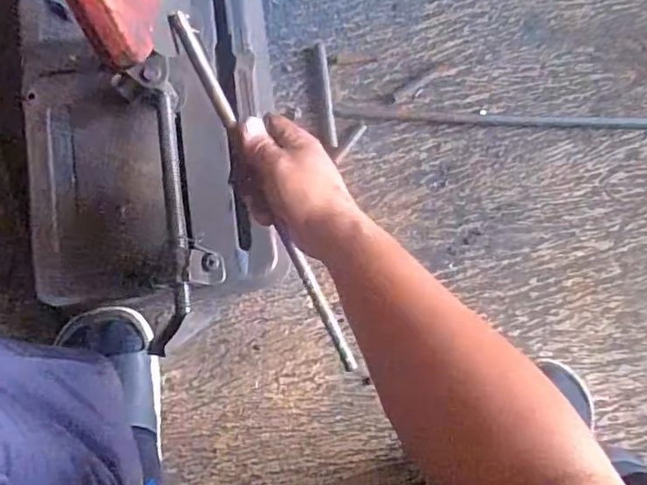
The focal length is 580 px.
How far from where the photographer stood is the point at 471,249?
64.9cm

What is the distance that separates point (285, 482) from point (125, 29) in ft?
1.66

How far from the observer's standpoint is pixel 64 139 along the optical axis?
62.2 centimetres

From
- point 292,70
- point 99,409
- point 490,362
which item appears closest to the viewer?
point 490,362

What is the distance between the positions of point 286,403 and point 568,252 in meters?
0.36

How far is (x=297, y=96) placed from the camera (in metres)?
0.69

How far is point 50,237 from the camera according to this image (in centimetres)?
61.2

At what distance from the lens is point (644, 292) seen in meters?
0.63

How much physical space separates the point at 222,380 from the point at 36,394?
0.768 ft

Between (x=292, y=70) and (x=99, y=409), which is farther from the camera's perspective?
(x=292, y=70)

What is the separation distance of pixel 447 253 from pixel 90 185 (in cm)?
39.1

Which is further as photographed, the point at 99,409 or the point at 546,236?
the point at 546,236

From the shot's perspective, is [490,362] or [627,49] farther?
[627,49]

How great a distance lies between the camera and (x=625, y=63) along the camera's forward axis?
663 mm

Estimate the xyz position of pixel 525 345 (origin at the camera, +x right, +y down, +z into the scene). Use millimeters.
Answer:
(227, 116, 640)

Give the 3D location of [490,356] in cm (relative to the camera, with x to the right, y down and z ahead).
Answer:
(9.7, 6.6, 33.2)

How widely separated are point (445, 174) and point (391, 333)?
1.098ft

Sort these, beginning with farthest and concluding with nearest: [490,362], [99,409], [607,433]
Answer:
[607,433] > [99,409] > [490,362]

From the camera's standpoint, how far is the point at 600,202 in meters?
0.65

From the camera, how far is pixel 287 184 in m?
0.43

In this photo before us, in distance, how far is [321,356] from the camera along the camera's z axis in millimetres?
644

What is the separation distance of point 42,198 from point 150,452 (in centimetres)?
28.3

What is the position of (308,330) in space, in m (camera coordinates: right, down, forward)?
(-0.016, 0.100, 0.650)
